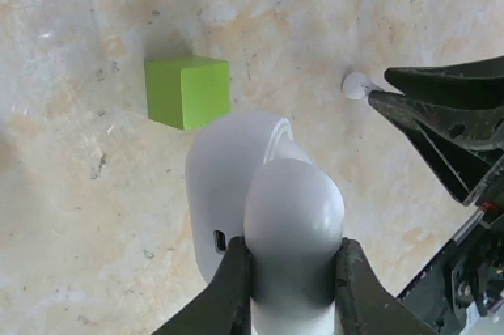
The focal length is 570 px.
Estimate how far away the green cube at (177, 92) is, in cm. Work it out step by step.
Real size ≈ 3.4 cm
Opposite edges: (147, 92), (229, 92)
Size in the image = 229 − 147 = 82 px
Depth = focal length × real size / size in the image = 570 × 3.4 / 82 = 23.6 cm
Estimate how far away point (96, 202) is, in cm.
23.5
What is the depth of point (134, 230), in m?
0.25
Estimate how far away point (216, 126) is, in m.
0.14
